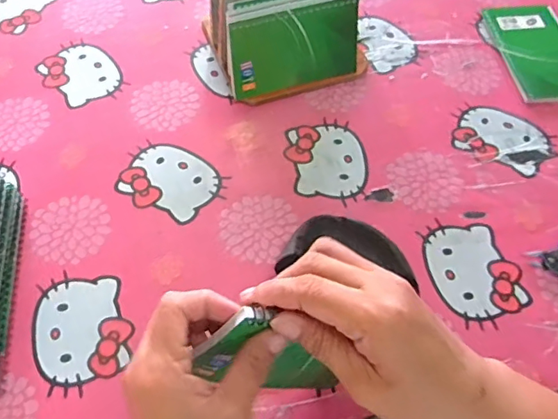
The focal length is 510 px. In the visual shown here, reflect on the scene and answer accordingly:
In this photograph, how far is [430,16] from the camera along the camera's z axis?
0.583 m

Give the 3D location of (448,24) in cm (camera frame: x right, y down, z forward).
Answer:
(18.9, -21.1, 58.0)

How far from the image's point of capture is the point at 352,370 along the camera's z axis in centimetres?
26.9

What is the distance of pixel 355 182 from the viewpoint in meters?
0.475

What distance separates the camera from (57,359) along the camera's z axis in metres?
0.377

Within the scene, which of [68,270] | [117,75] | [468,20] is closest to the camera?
[68,270]

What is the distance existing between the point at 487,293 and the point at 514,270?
0.034 metres

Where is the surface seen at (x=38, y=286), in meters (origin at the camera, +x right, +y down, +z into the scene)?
(-0.195, 0.062, 0.397)

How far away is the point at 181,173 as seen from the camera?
18.00 inches

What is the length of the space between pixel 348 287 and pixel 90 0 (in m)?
0.461

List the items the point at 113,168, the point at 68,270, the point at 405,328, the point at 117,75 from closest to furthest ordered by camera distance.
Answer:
1. the point at 405,328
2. the point at 68,270
3. the point at 113,168
4. the point at 117,75

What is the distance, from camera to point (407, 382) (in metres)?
0.257

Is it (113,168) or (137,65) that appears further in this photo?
(137,65)

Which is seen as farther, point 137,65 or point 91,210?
point 137,65

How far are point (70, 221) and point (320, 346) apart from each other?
10.05 inches

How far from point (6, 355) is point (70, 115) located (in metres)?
0.225

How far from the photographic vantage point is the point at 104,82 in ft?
1.604

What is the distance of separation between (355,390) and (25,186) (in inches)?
12.87

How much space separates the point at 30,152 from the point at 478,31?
1.614ft

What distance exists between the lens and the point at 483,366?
0.284m

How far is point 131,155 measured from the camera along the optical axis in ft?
1.502

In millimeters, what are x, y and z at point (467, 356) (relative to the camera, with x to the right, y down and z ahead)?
(92, 72, 278)

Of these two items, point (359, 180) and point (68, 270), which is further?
point (359, 180)
